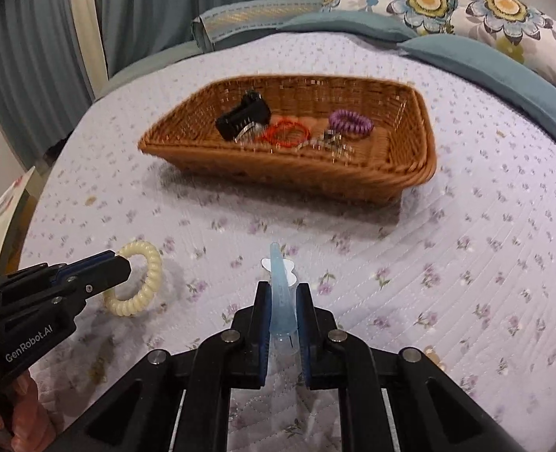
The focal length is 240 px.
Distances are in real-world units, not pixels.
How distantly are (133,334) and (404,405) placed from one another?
0.173 metres

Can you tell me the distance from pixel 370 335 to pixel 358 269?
0.155 ft

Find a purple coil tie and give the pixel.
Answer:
[351,119]

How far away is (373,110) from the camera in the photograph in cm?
25.4

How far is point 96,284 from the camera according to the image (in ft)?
0.384

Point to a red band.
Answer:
[284, 133]

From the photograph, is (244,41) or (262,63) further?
(244,41)

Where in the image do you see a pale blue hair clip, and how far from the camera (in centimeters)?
(280,292), 12.3 centimeters

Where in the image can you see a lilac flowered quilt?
(500,261)

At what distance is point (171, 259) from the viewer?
0.183m

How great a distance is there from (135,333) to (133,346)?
1.0cm

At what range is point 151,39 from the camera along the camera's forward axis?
1420 mm

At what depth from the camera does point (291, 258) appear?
0.174m

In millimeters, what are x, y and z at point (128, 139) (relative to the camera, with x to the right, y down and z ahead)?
(-265, -153, 350)

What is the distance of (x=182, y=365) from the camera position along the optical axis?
0.067 meters

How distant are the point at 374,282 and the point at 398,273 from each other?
20mm

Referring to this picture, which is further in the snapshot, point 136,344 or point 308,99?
point 308,99

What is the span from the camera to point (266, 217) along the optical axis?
0.667ft

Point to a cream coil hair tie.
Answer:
[151, 273]

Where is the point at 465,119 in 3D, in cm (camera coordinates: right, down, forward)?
(33.0, -19.0, 29.9)

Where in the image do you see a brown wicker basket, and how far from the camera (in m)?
(418, 162), 0.133 m

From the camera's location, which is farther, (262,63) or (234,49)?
(234,49)

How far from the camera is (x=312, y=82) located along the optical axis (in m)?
0.266
